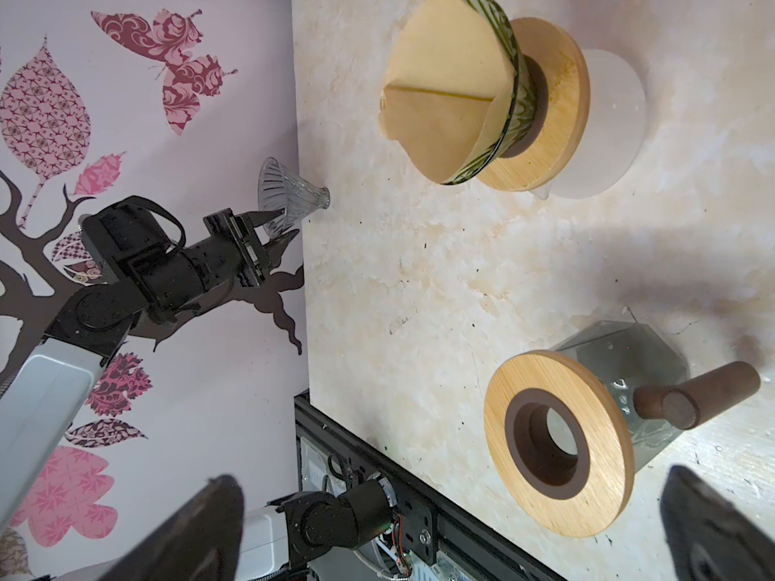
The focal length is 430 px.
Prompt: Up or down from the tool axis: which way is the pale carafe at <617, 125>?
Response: up

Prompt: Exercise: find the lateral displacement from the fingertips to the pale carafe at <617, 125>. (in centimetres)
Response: right: 11.4 centimetres

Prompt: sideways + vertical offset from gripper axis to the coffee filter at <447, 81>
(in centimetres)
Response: right: 0.1 centimetres, up: 5.6 centimetres

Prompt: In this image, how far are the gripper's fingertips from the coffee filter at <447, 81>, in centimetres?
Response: 22.6 centimetres

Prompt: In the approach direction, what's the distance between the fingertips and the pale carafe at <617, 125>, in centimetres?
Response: 22.2 centimetres

